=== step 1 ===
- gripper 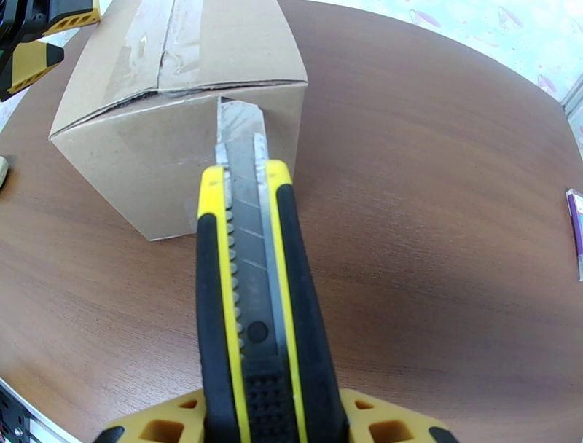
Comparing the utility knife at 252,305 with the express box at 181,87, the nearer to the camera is the utility knife.
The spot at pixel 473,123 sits 314 mm from the camera.
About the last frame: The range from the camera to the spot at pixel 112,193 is 173 mm.
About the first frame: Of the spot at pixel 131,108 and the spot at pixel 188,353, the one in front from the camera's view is the spot at pixel 131,108.
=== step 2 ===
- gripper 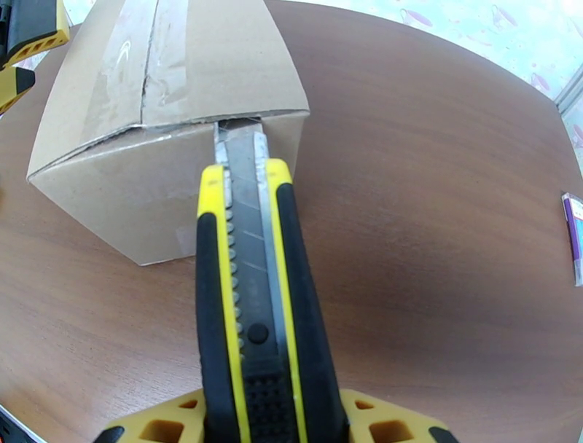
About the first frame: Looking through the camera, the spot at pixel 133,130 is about 127 mm away.
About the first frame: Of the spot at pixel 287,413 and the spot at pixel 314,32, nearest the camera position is the spot at pixel 287,413.
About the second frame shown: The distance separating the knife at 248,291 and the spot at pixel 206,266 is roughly 13 mm.
